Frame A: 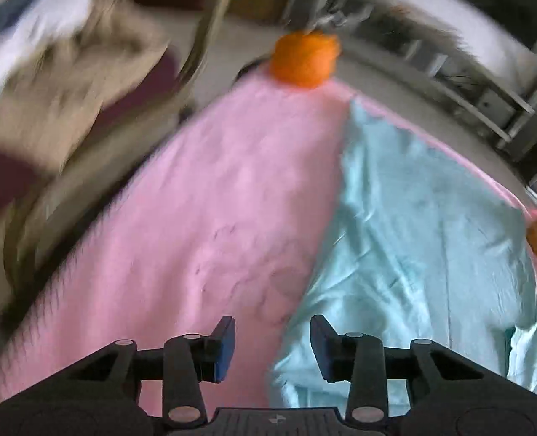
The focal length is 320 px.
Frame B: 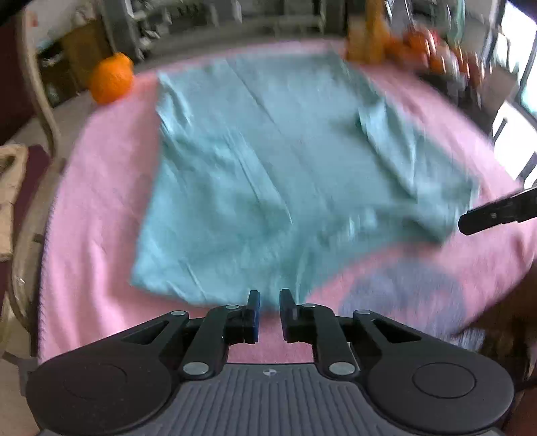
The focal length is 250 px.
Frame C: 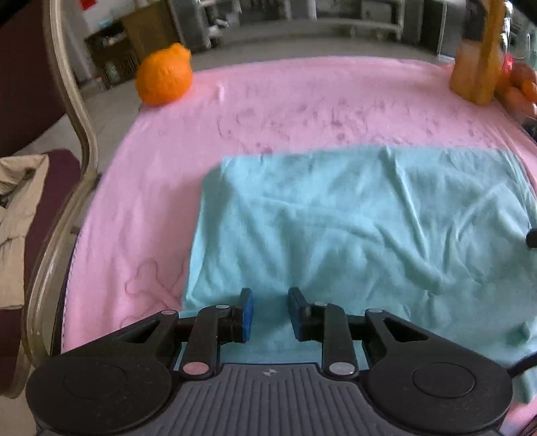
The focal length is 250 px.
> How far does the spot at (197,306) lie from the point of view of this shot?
15.6 centimetres
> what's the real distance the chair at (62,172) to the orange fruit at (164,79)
19.5 centimetres
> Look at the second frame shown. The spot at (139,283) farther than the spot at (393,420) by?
13.5 centimetres
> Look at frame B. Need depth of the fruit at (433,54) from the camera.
35.6 centimetres
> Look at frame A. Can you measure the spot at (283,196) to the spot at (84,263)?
18.0 centimetres
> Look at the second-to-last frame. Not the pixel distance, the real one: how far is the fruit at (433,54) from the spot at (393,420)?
64.7 centimetres
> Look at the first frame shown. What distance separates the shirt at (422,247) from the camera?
29.0 centimetres
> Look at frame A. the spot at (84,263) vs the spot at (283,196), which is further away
the spot at (283,196)
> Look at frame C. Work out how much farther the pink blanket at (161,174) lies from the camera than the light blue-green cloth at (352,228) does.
6.5 centimetres
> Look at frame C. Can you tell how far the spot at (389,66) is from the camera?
33.9 centimetres
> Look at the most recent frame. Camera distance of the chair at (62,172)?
24.0 centimetres
